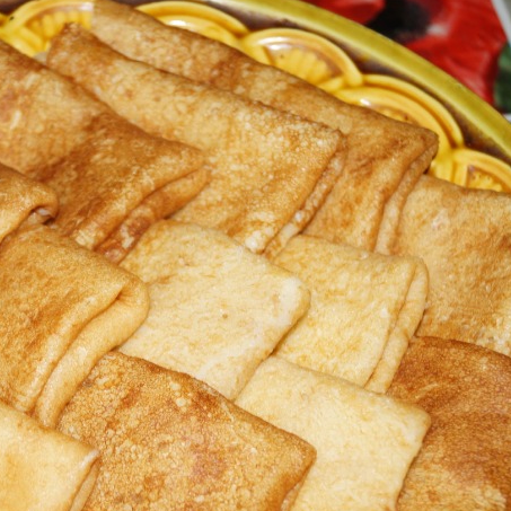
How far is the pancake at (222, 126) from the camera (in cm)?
49.7
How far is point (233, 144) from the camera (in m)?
0.49
